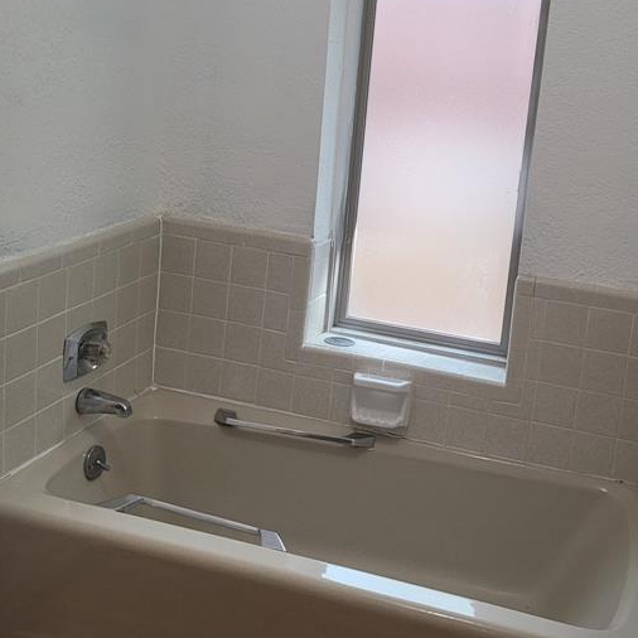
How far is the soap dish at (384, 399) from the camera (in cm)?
260.4
